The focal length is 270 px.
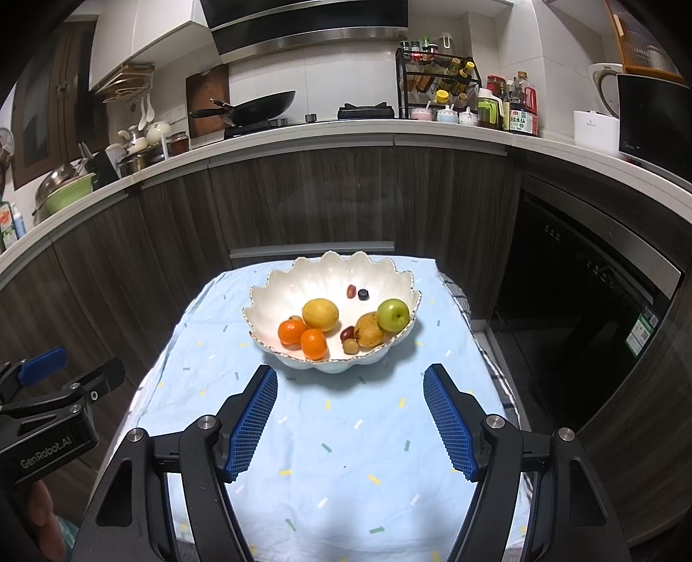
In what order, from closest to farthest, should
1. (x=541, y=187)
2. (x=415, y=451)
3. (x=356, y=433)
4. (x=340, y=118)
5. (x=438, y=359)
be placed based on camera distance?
(x=415, y=451), (x=356, y=433), (x=438, y=359), (x=541, y=187), (x=340, y=118)

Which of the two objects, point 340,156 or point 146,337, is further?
point 146,337

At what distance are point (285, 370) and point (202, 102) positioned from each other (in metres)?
1.41

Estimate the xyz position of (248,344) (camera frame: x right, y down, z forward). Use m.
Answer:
(-0.170, 0.079, 0.424)

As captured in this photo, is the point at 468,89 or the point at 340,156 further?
the point at 468,89

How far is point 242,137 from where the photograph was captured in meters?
0.62

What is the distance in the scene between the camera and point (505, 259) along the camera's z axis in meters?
0.79

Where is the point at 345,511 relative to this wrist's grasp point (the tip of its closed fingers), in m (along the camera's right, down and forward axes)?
(-0.006, 0.181, 0.080)

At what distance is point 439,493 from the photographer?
214 mm

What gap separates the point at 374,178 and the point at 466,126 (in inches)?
12.36

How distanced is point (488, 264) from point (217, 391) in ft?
2.91

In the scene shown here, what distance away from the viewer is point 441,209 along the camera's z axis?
2.468ft

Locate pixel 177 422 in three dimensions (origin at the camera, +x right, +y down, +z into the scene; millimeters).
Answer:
(-243, 175, 290)

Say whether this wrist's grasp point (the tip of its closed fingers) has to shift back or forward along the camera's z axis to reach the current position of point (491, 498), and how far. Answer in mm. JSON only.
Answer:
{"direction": "back", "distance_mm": 87}

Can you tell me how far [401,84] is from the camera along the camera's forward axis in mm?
882

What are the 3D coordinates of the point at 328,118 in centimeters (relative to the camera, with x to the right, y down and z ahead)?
(-10.3, -85.0, 105.3)

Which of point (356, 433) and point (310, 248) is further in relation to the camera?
point (310, 248)

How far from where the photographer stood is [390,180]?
2.339ft

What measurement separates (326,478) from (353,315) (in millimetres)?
280

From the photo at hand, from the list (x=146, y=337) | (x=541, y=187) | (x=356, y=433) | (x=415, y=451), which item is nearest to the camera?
(x=415, y=451)

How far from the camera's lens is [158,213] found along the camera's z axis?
78.7 cm

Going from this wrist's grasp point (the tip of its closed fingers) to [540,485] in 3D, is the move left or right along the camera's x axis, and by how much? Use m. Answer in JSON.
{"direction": "right", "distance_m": 0.060}

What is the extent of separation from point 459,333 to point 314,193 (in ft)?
1.90

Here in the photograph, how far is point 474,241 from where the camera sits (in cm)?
80.3

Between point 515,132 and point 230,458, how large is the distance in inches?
38.82

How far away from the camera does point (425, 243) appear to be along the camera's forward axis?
2.710ft

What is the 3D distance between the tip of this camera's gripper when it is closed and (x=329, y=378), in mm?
247
